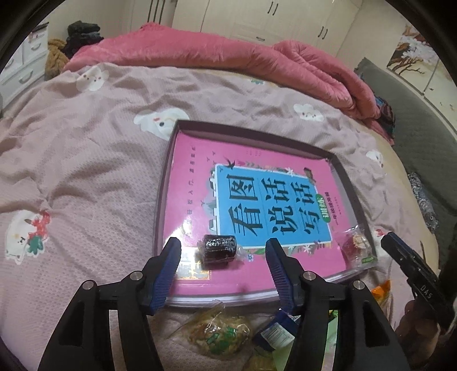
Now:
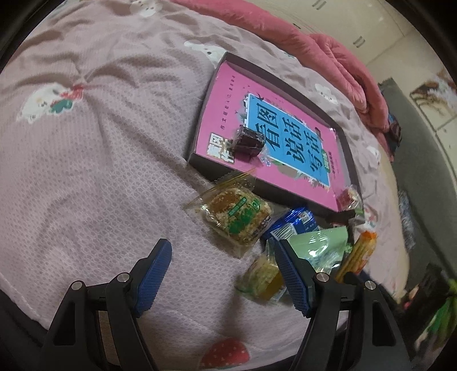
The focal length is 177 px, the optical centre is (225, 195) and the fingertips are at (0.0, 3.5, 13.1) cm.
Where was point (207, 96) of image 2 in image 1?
[164, 198]
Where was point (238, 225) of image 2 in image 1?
[219, 350]
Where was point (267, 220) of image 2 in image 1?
[248, 339]
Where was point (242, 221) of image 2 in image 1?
[220, 347]
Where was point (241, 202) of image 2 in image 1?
[214, 336]
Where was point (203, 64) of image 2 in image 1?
[153, 151]
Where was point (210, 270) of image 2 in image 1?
out of view
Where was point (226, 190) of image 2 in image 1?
[199, 323]
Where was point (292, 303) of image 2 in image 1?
out of view
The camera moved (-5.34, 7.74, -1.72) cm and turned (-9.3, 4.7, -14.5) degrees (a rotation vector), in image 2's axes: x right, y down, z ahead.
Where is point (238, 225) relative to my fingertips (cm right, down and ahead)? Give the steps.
Match in image 1: (219, 350)
Lens distortion: too large to triangulate
Estimated depth ≈ 13.8 cm
Right of the camera = (x - centre x) * depth / focal length = (238 - 225) * 13.8 / 177 = 1.0 cm
Down from the camera = (y - centre y) * depth / focal length = (225 - 195) * 13.8 / 177 = 2.3 cm
Offset = (right, down, depth) - fingertips = (1.0, 2.3, 13.8) - (0.0, 3.5, 13.1) = (1.0, -1.2, 0.7) cm
Between the fingers? maybe
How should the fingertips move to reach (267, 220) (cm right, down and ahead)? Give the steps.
Match in image 1: (248, 339)
Lens distortion: too large to triangulate
Estimated depth ≈ 14.2 cm
Right of the camera = (x - centre x) * depth / focal length = (267 - 225) * 14.2 / 177 = 3.4 cm
Down from the camera = (y - centre y) * depth / focal length = (220 - 195) * 14.2 / 177 = 2.0 cm
Offset = (right, down, depth) - fingertips = (3.4, 2.0, 14.2) - (0.0, 3.5, 13.1) = (3.4, -1.5, 1.1) cm
Between the fingers? maybe
